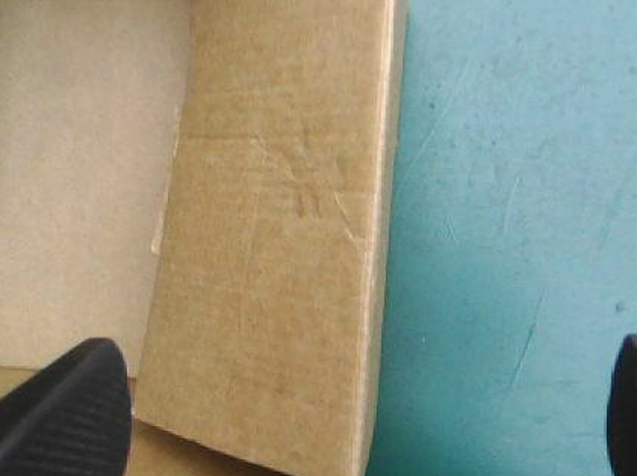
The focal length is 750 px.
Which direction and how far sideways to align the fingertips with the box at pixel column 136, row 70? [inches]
Looks like 3.9 in to the left.
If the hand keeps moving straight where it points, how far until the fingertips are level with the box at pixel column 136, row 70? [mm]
230 mm or so.
